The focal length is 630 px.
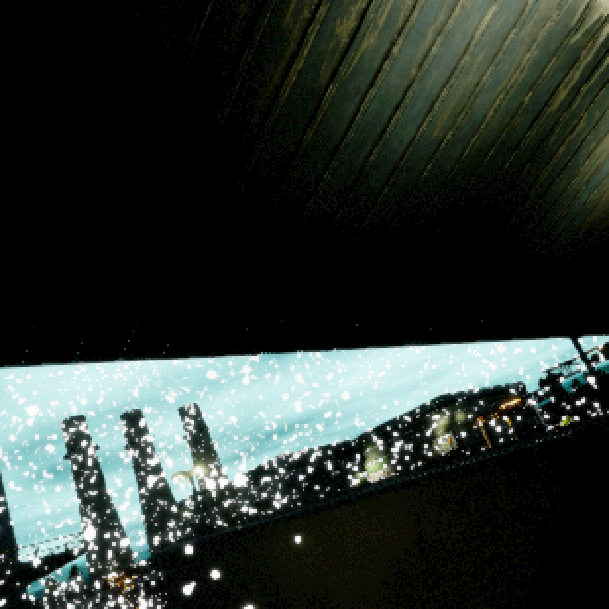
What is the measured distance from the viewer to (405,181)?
22.4ft

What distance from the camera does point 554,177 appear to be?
29.2ft

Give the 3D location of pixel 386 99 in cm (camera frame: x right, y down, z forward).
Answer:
(69, -181, 584)

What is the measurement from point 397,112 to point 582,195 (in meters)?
4.94

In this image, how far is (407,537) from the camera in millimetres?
10347

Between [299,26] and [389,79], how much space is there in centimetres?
123

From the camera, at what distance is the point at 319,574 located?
11.5m

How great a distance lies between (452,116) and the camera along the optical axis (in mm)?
6626

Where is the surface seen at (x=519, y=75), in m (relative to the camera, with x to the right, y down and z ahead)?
(2.16, -2.32, 6.90)

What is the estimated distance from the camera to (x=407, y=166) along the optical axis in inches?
263

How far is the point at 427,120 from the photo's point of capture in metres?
6.41

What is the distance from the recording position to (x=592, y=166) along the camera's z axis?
9.37 meters

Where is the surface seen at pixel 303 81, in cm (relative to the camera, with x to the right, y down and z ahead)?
(-4, -174, 511)

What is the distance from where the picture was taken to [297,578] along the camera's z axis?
11895 millimetres
